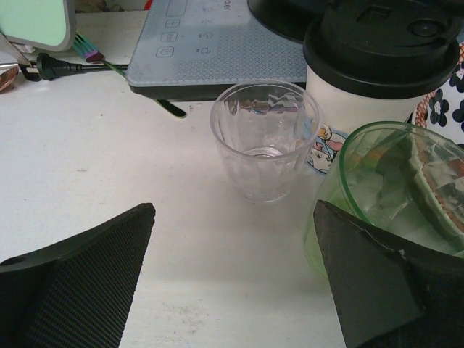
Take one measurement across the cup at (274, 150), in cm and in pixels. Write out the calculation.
Physical size ≈ 9.2 cm
Edges: (253, 81), (287, 192)
Size in pixels = √((287 − 253)² + (192 − 81)²) = 116 px
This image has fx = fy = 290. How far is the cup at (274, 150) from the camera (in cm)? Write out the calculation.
Depth = focal length × physical size ÷ size in pixels = 290 × 9.2 ÷ 116 = 23.0 cm
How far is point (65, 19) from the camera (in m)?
0.276
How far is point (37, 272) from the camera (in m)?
0.065
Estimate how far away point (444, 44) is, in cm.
14.7
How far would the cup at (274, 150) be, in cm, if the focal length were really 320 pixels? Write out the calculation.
Depth = focal length × physical size ÷ size in pixels = 320 × 9.2 ÷ 116 = 25.4 cm
